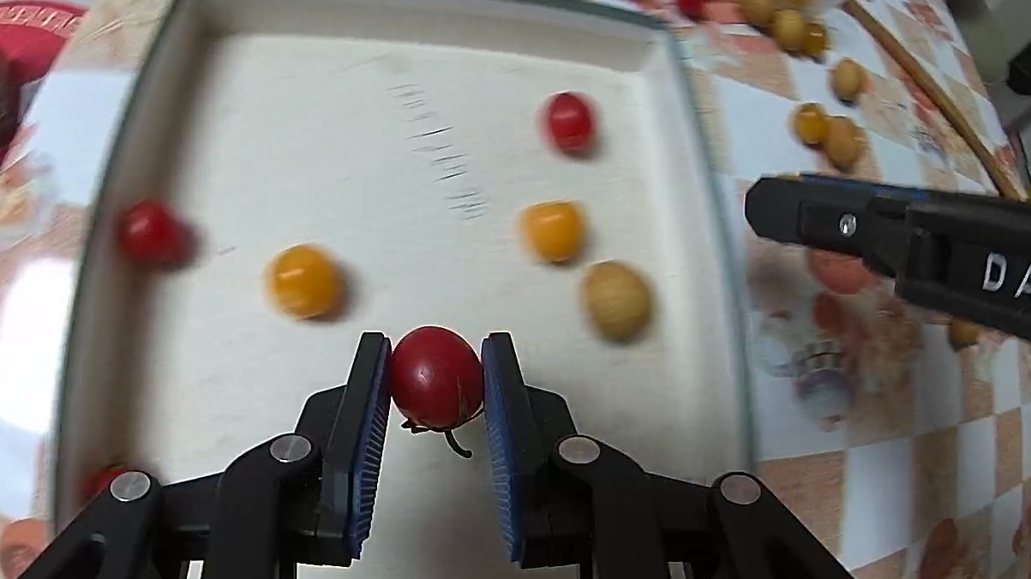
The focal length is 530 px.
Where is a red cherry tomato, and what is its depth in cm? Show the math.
Pixel: (437, 375)
Edge pixels: (437, 326), (437, 432)
Size in pixels = 432 - 326 = 106 px
True size ≈ 2.3 cm
Distance = focal length × true size / size in pixels = 530 × 2.3 / 106 = 11.5 cm
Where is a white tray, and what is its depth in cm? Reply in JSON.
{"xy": [193, 108], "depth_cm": 19.6}
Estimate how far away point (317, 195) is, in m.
0.186
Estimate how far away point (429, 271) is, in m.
0.179
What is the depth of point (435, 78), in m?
0.215
